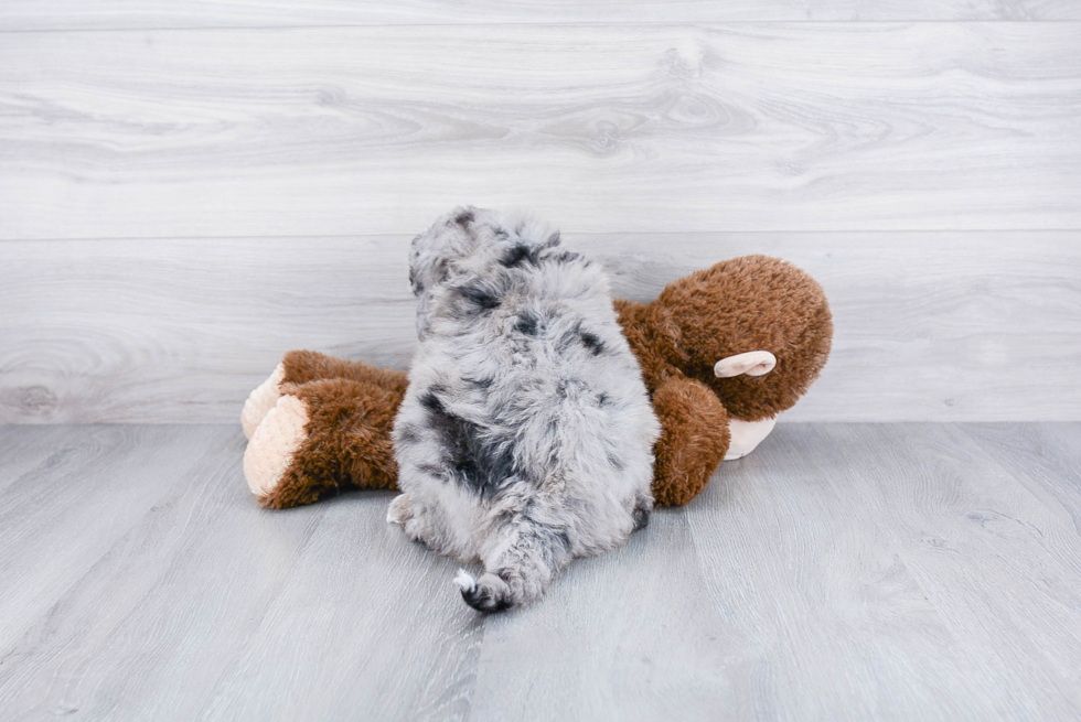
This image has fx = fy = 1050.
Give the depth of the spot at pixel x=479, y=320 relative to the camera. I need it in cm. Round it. About 67 cm.
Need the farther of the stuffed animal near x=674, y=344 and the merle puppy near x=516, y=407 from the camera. The stuffed animal.
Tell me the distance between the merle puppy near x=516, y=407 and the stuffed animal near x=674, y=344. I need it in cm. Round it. About 16 cm.
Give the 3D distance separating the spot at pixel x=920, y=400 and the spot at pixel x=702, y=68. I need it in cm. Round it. About 32 cm.
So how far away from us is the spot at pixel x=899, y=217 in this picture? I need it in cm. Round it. About 82 cm.
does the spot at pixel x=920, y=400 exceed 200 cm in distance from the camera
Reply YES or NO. NO.
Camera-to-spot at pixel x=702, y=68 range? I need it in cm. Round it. About 79 cm.
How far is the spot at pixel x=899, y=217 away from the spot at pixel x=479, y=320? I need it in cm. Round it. About 36 cm.
